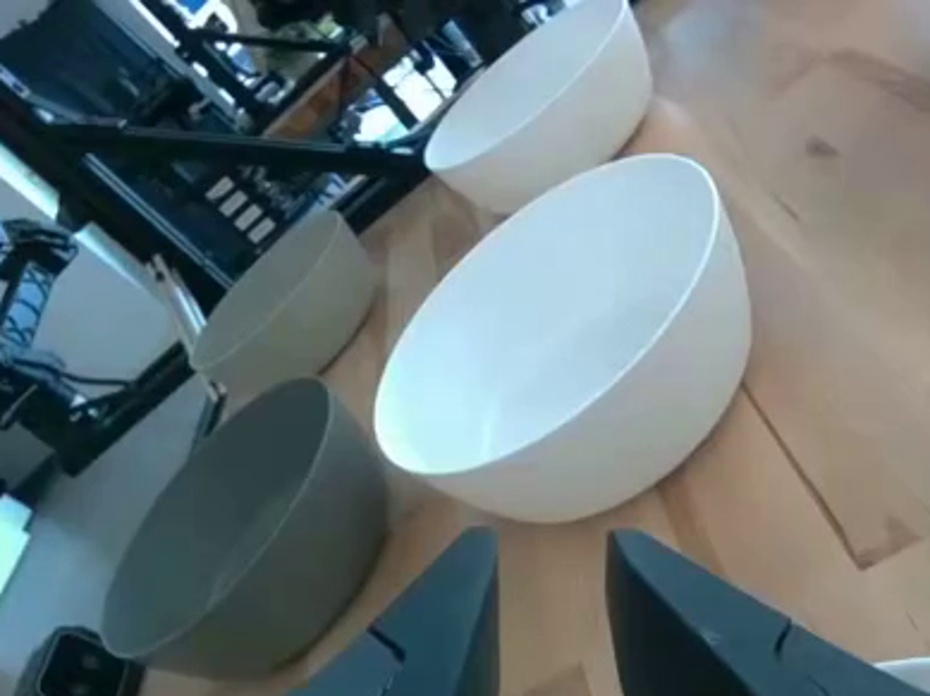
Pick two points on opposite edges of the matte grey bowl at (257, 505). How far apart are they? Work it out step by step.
True size ~ 13.2 cm
Edges: (157, 666), (356, 423)
Size in the image = sqrt((356 - 157)**2 + (666 - 423)**2) = 314 px
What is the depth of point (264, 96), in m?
1.976
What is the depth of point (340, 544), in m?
0.339
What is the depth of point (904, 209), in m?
0.285
